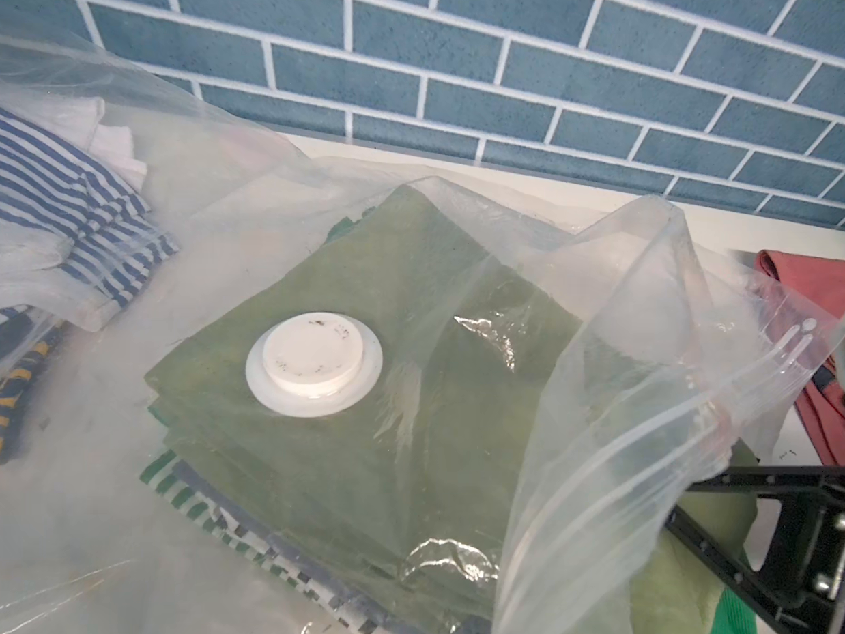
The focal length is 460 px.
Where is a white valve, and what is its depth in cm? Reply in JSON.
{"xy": [312, 363], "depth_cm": 21.9}
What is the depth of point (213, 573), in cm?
21.8
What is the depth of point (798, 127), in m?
0.457
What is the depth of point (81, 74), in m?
0.339
